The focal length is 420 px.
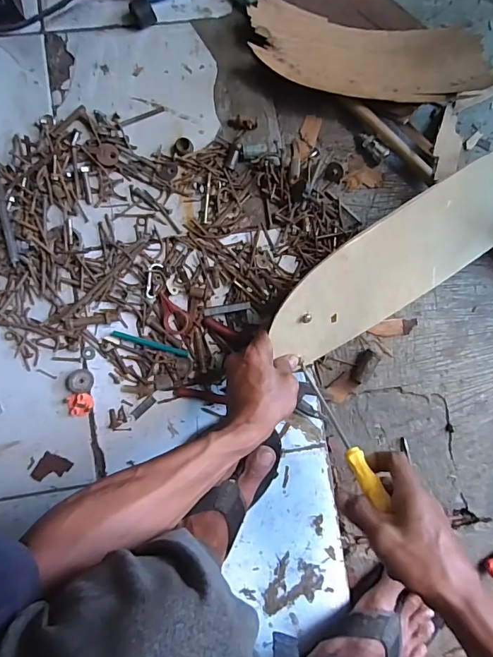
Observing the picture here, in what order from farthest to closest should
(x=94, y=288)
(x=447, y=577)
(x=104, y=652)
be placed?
(x=94, y=288) > (x=447, y=577) > (x=104, y=652)

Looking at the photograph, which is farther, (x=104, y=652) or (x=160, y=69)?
(x=160, y=69)

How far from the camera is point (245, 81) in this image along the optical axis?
0.556m

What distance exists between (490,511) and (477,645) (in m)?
0.306

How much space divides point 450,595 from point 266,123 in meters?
0.552

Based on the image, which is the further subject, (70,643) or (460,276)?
(460,276)

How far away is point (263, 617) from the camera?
563mm

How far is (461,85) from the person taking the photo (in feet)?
1.716

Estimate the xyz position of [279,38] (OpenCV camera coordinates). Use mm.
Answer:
(44, -386, 528)

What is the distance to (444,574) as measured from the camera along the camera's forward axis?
345mm

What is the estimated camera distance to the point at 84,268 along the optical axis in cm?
53.6

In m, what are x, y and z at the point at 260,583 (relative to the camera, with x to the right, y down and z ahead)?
(0.018, 0.322, 0.561)

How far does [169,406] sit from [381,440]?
0.947 ft

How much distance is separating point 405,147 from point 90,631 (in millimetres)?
591

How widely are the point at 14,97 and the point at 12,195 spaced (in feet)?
0.446

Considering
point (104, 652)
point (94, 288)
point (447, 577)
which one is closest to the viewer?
point (104, 652)

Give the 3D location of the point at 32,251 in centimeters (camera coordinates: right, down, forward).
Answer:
(-26.7, -9.8, 52.6)

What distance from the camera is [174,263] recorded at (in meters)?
0.546

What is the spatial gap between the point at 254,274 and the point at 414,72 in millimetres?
353

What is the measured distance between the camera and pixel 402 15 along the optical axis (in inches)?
22.37

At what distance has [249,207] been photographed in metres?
0.552

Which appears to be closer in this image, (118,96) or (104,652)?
(104,652)

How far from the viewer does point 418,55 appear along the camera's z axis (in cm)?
54.9
